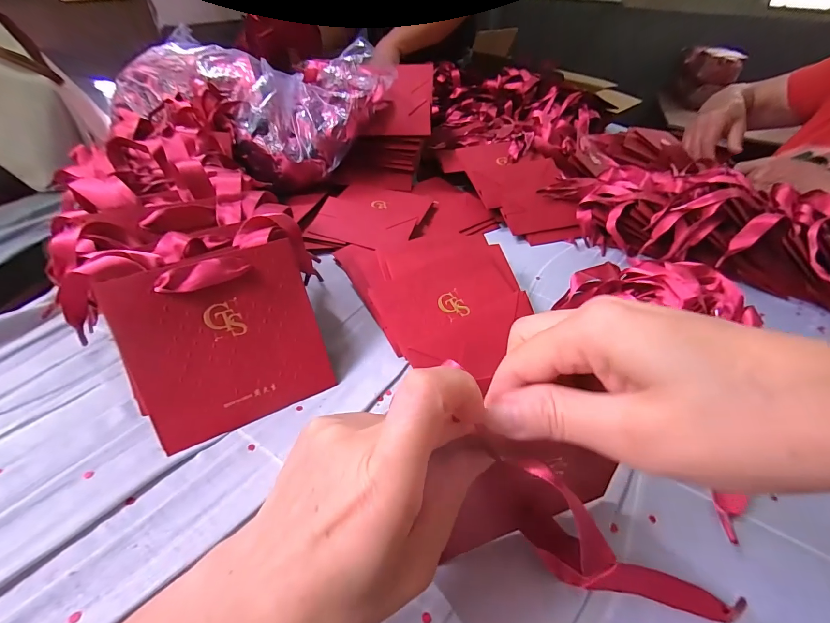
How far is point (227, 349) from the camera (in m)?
0.288
